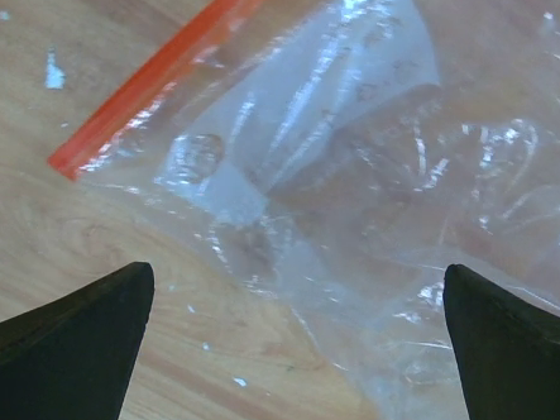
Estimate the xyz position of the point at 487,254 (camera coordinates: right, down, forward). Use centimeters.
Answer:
(10.5, 2.3, 24.2)

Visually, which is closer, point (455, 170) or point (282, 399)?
point (455, 170)

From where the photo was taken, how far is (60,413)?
101 mm

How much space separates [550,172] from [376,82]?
0.346 feet

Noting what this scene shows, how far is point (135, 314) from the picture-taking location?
141 mm

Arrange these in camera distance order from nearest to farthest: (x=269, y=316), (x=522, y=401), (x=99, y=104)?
(x=522, y=401)
(x=99, y=104)
(x=269, y=316)

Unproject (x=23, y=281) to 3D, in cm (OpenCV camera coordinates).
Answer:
(-11.7, 3.3, 23.2)

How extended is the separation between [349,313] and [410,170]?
3.03 inches

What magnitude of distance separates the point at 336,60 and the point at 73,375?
0.147 m

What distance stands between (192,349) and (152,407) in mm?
38

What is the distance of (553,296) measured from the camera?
24.9 cm

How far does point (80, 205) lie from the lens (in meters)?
0.226

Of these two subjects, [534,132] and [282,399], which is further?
[282,399]

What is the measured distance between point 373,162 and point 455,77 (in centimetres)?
5.4

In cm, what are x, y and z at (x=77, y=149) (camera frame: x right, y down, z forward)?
(-7.6, -2.3, 19.1)

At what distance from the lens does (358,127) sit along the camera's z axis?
224 millimetres

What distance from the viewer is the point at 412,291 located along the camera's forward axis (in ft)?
0.801

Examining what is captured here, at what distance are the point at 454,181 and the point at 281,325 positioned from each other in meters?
0.110

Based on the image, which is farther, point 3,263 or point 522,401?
point 3,263

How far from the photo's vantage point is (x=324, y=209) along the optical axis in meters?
0.232

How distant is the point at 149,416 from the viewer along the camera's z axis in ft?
0.826

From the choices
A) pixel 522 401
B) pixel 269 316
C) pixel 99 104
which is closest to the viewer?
pixel 522 401

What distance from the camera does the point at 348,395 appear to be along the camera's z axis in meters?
0.256
